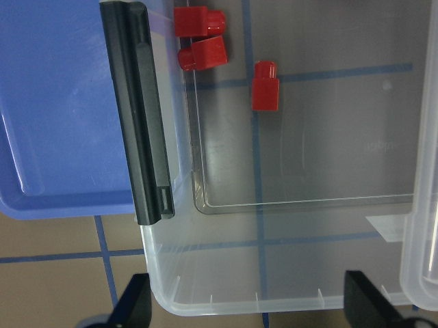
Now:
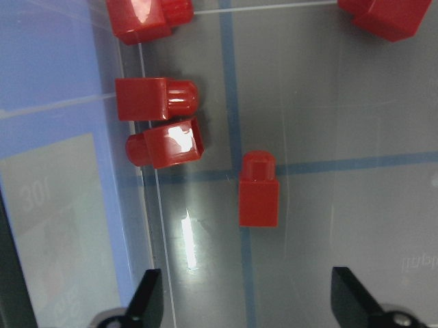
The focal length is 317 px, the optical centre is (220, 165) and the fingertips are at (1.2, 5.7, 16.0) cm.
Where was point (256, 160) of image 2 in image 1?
[264, 64]
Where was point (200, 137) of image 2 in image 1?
[227, 51]
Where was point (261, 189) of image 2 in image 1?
[267, 84]
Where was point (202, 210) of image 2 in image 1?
[225, 107]
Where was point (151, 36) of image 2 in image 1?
out of view
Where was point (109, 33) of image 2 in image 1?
out of view
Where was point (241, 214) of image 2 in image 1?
[254, 101]
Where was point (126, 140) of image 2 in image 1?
[177, 52]
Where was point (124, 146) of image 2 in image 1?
[176, 56]
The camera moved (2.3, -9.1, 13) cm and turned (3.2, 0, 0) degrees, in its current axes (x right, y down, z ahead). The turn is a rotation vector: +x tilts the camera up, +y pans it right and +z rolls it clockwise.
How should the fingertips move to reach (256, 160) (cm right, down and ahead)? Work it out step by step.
Same point in image 1: (264, 64)
Lens distortion: small
With the camera's turn undone = (264, 64) rotated by (-3.2, 0, 0) degrees = (263, 83)
Shift in y = 83 − 160 = -77 px
Pixels from centre = 83 − 165 = -82 px
Depth = (focal length × move down − pixels from centre × move ahead) ÷ shift = (317 × (-9.1) − (-82) × 13) ÷ (-77) = (-2884.7 − (-1066)) ÷ (-77) = -1818.7 ÷ (-77) = 23.6 cm
Right of the camera = (x − centre x) × depth ÷ focal length = (256 − 220) × 23.6 ÷ 317 = 2.7 cm
Down from the camera = (y − centre y) × depth ÷ focal length = (160 − 165) × 23.6 ÷ 317 = -0.4 cm
From the fingertips = (right, down, depth) − fingertips = (2.7, -0.4, 23.6) − (1.2, 5.7, 16.0) = (1.5, -6.1, 7.6) cm
If I closed now, would that point be between the fingertips? no
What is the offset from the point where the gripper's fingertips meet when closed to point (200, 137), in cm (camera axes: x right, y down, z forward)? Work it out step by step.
Same point in image 1: (227, 51)
Lens distortion: small
With the camera's turn undone = (227, 51) rotated by (-3.2, 0, 0) degrees = (227, 71)
Shift in y = 71 − 137 = -66 px
Pixels from centre = 71 − 165 = -94 px
Depth = (focal length × move down − pixels from centre × move ahead) ÷ shift = (317 × (-9.1) − (-94) × 13) ÷ (-66) = (-2884.7 − (-1222)) ÷ (-66) = -1662.7 ÷ (-66) = 25.2 cm
Right of the camera = (x − centre x) × depth ÷ focal length = (200 − 220) × 25.2 ÷ 317 = -1.6 cm
Down from the camera = (y − centre y) × depth ÷ focal length = (137 − 165) × 25.2 ÷ 317 = -2.2 cm
From the fingertips = (right, down, depth) − fingertips = (-1.6, -2.2, 25.2) − (1.2, 5.7, 16.0) = (-2.8, -7.9, 9.2) cm
If I closed now, would that point be between the fingertips? no
